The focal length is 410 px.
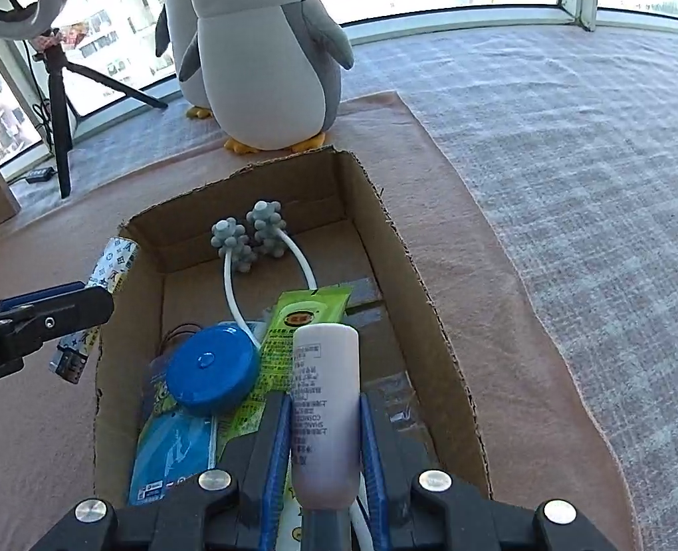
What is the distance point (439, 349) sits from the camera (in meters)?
0.17

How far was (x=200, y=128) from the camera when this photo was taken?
18.09 inches

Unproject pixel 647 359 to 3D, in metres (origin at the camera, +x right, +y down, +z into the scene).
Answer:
(0.199, 0.050, 0.205)

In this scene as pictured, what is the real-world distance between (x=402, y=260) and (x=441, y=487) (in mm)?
142

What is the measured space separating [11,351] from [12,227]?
487 millimetres

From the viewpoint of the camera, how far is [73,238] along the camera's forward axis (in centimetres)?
37.6

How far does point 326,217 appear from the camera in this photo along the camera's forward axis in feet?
0.99

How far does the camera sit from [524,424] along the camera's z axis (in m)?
0.20

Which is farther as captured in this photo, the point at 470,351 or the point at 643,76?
the point at 643,76

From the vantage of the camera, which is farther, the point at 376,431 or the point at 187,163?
the point at 187,163

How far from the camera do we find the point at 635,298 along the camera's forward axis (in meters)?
0.23

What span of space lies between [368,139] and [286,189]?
0.440ft

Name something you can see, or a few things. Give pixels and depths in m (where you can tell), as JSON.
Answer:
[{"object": "grey ball massager", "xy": [268, 219], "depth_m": 0.258}, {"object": "green tube", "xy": [299, 328]}, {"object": "grey cap", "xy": [328, 538], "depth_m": 0.097}, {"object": "blue round lid", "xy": [211, 367], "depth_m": 0.189}]

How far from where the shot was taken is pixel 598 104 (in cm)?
37.4

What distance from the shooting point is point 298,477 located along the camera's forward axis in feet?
0.34

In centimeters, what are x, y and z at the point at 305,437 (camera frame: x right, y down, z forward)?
(-0.9, 4.5, 10.7)

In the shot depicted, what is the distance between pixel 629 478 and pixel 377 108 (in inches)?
15.57

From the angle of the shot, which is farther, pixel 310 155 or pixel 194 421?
pixel 310 155
